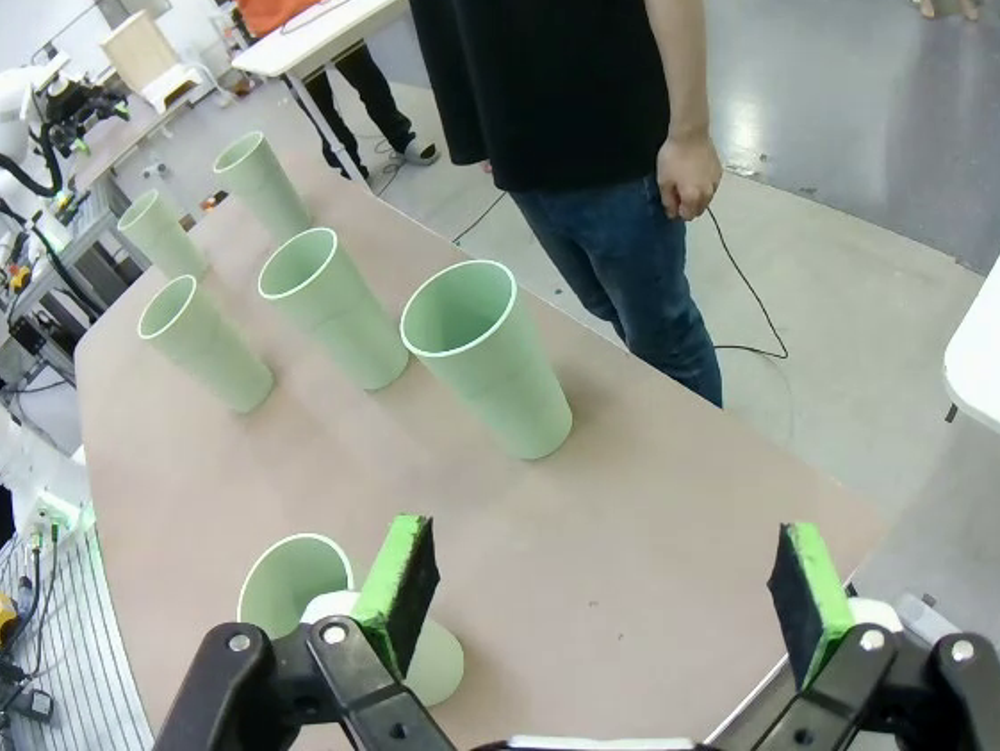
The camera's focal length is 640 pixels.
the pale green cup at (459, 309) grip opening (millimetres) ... 71
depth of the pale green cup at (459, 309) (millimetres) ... 489
